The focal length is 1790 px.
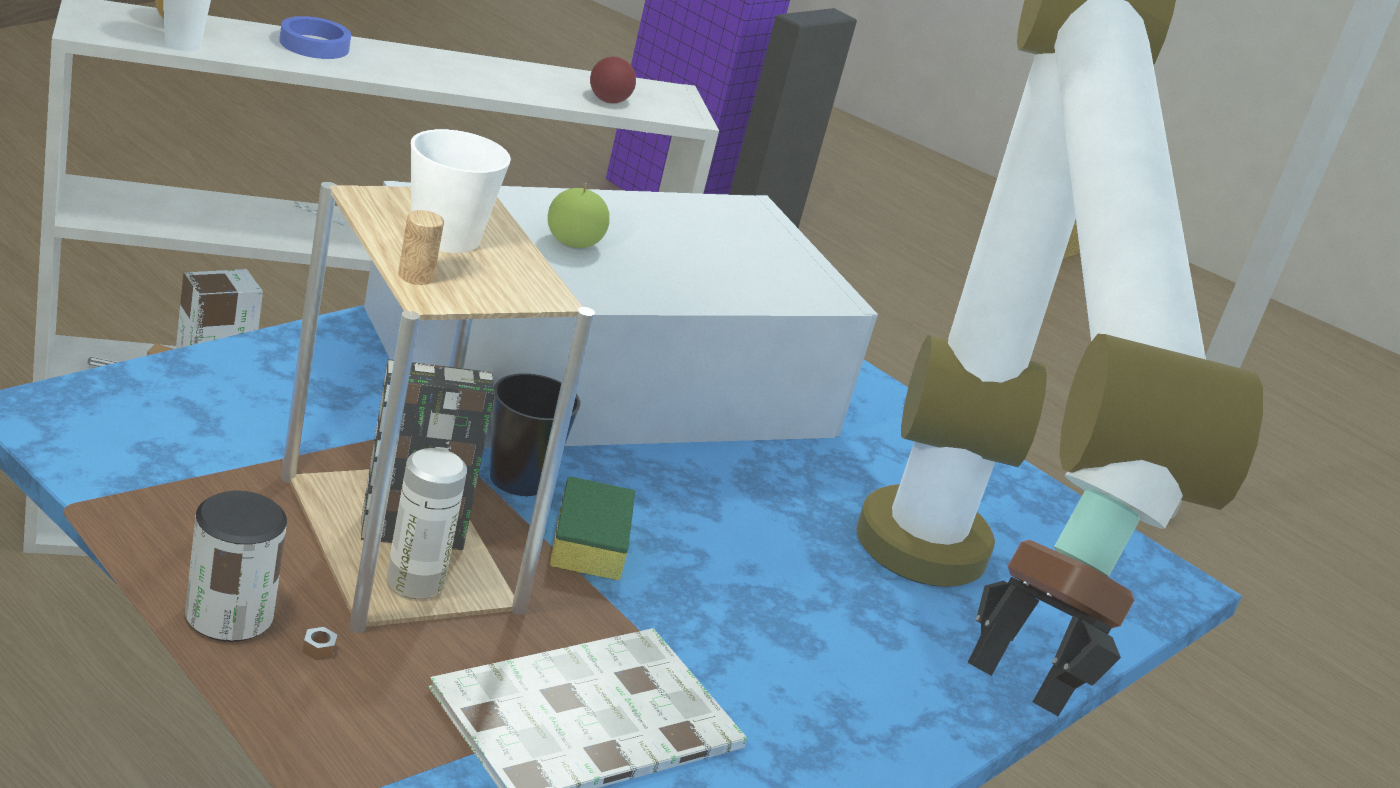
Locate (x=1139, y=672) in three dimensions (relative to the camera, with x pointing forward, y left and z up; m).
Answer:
(1.819, -0.446, -0.283)

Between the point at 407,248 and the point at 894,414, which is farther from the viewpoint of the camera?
the point at 894,414

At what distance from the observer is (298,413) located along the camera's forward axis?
1695 millimetres

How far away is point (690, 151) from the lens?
104.90 inches

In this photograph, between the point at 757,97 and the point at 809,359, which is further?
the point at 757,97

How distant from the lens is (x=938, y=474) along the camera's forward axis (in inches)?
71.20

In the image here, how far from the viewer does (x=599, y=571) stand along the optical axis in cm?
171.3

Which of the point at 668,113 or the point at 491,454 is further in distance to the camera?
the point at 668,113

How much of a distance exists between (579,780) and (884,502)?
1.851 ft

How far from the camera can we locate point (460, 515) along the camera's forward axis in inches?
65.90

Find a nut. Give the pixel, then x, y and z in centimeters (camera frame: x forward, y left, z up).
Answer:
[319, 643], at (151.9, 32.3, -21.2)

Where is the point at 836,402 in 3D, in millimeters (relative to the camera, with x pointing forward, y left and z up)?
(2029, -155, -10)

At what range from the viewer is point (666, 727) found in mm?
1533

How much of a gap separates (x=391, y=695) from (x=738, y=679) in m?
0.321

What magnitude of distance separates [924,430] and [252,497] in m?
0.656

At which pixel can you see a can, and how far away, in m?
[235, 565], 1.471 m

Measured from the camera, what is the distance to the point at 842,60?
13.464 ft

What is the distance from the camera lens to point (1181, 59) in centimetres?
474.3

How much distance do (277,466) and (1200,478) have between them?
89.5 cm
